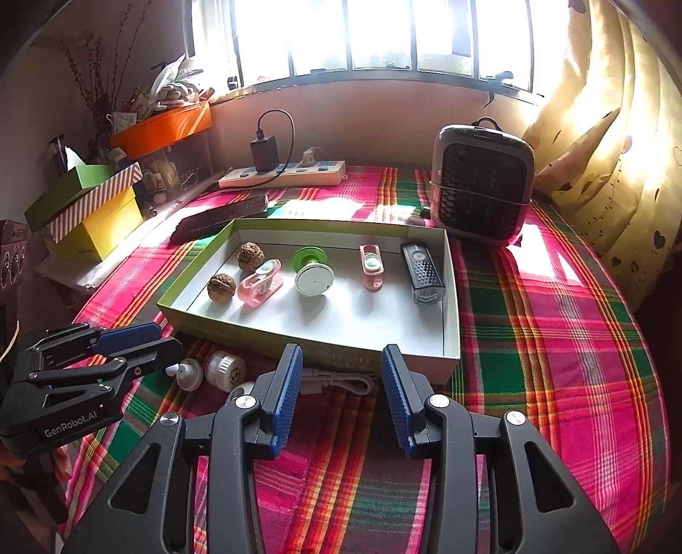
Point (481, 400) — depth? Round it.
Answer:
0.15 m from the camera.
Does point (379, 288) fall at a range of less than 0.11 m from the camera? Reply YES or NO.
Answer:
NO.
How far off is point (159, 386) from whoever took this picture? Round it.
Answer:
0.17 m, roughly.
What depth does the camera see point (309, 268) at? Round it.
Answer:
0.21 m or so.
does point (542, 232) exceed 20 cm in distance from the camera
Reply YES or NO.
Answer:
YES.
